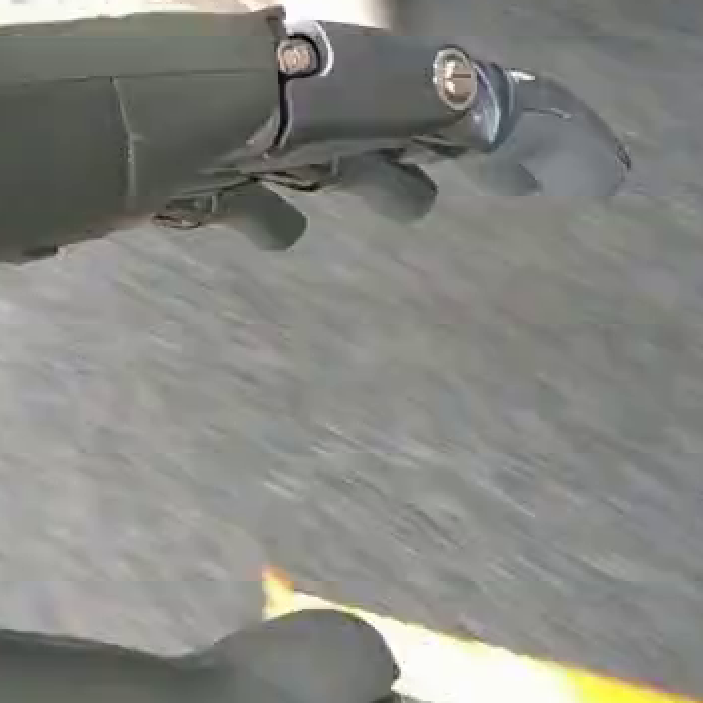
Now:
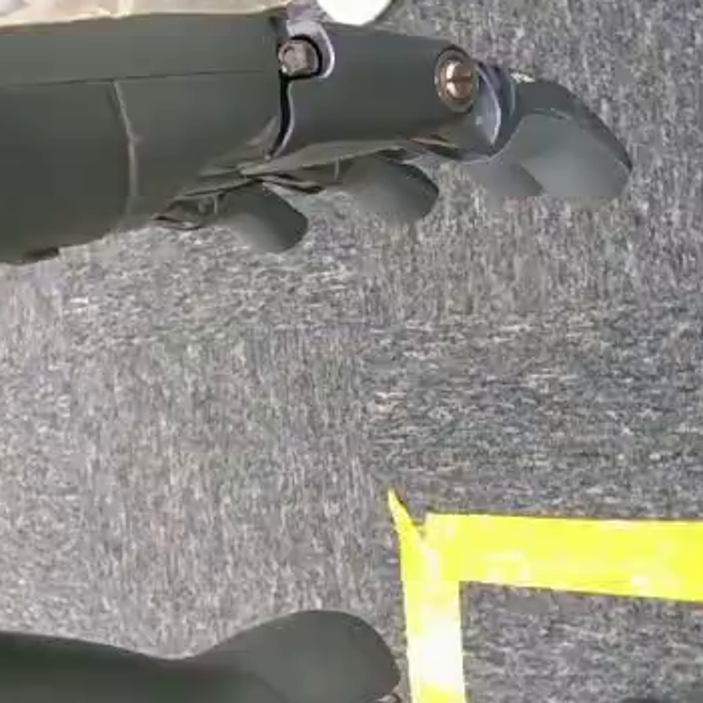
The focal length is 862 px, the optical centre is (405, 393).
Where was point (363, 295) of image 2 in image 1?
[285, 385]
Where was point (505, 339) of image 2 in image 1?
[409, 462]
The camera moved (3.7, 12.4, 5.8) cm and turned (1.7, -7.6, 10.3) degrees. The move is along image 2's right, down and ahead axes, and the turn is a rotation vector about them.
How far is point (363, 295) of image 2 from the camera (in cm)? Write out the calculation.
Same point in image 1: (285, 385)
Lens distortion: small
Corrected for the turn = (285, 385) rotated by (-1.7, 7.6, -10.3) degrees = (402, 422)
Shift in y = 422 - 295 = 127 px
Pixels from centre = 422 - 393 = 29 px
Depth = (focal length * move down - pixels from centre * move ahead) / shift = (862 * 12.4 - 29 * 5.8) / 127 = (10688.8 - 168.2) / 127 = 10520.6 / 127 = 82.8 cm
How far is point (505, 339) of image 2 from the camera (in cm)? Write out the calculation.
Same point in image 1: (409, 462)
Lens distortion: small
Corrected for the turn = (409, 462) rotated by (-1.7, 7.6, -10.3) degrees = (538, 476)
Shift in y = 476 - 339 = 137 px
Pixels from centre = 476 - 393 = 83 px
Depth = (focal length * move down - pixels from centre * move ahead) / shift = (862 * 12.4 - 83 * 5.8) / 137 = (10688.8 - 481.4) / 137 = 10207.4 / 137 = 74.5 cm
